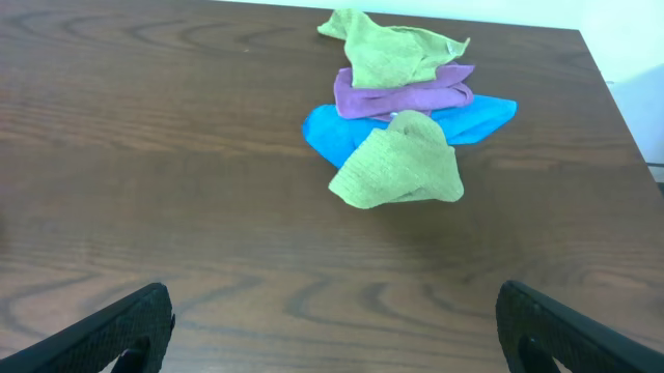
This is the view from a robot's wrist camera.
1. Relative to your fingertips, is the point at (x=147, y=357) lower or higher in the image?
lower
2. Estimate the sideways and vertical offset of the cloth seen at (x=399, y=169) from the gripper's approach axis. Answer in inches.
right by 3.3, down by 3.2
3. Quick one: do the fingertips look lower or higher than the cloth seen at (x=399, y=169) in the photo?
lower
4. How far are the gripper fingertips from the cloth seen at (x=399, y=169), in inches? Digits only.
13.0
